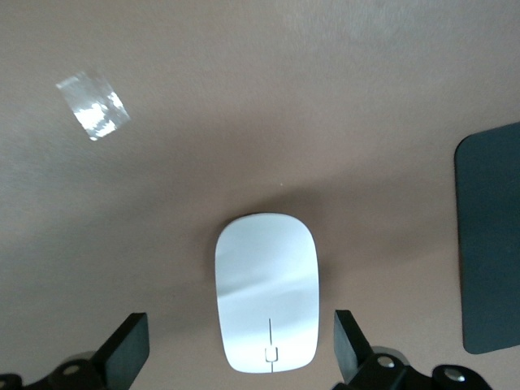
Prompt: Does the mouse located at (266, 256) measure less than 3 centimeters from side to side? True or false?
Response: False

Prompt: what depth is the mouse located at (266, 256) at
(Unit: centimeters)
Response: Around 17.8 centimeters

